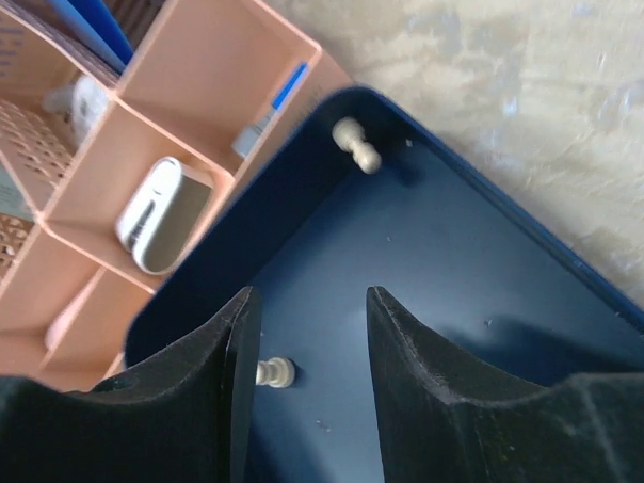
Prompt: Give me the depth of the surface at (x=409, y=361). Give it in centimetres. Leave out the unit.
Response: 8.5

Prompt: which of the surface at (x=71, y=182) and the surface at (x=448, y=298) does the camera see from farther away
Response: surface at (x=71, y=182)

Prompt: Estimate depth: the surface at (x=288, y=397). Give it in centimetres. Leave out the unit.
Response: 24.6

